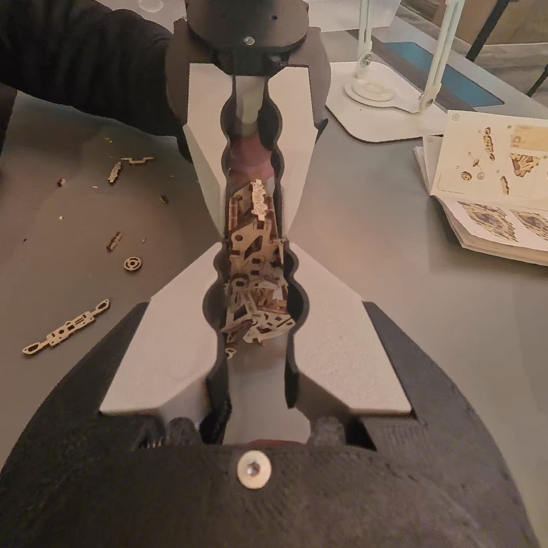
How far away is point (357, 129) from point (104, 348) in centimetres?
39.5

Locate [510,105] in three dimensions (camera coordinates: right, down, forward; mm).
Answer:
(371, -268, 477)

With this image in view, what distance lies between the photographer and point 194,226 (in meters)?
0.25

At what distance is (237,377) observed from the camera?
0.19m

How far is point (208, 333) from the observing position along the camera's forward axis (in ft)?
0.26

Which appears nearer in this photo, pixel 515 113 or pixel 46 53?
pixel 46 53

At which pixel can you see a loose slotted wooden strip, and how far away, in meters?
(66, 329), 0.183 meters

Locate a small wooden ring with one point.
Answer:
(131, 263)

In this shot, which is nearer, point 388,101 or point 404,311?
point 404,311

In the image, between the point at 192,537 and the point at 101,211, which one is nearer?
the point at 192,537

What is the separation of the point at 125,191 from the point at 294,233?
168 millimetres

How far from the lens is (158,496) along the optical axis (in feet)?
0.15

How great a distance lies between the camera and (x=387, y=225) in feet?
0.94

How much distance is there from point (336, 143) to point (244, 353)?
11.28 inches

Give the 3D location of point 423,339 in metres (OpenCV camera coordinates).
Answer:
(0.109, 0.049, 0.221)

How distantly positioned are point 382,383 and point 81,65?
35.3cm

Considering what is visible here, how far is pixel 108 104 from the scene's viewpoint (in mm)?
277

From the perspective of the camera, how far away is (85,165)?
0.918 ft

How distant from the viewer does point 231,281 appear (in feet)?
0.46

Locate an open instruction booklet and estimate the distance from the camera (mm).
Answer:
(515, 188), 320 mm
